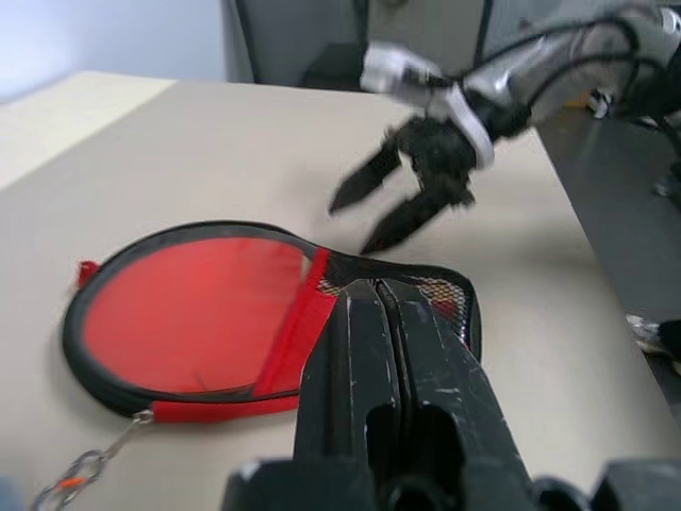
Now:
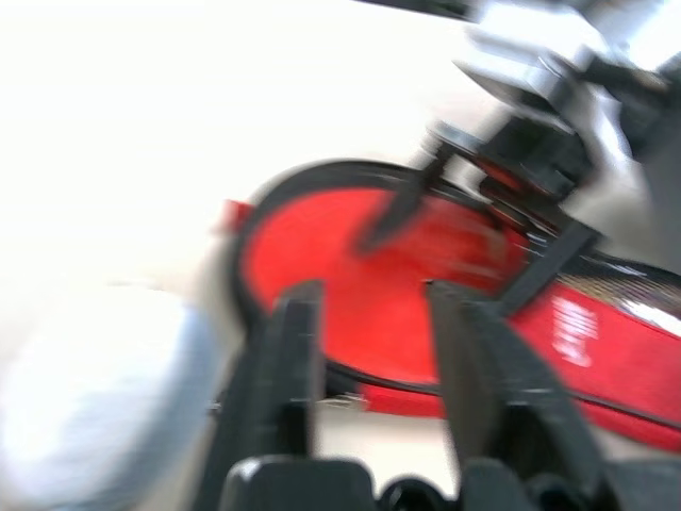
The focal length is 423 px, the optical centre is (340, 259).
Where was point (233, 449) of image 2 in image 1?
on the gripper
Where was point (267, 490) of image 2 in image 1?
on the gripper
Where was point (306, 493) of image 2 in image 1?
on the gripper
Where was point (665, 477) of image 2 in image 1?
on the gripper
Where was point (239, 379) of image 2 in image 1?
on the gripper
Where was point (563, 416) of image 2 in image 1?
on the gripper
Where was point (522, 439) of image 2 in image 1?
on the gripper
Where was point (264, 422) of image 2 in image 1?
on the gripper
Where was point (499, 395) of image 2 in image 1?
on the gripper
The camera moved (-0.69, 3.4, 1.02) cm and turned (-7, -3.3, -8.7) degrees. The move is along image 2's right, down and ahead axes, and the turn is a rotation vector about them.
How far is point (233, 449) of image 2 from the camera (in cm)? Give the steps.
In image 1: it moves with the camera, so can't triangulate
Estimated depth ≈ 5.8 cm
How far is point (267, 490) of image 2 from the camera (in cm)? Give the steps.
In image 1: it moves with the camera, so can't triangulate
Estimated depth ≈ 4.8 cm
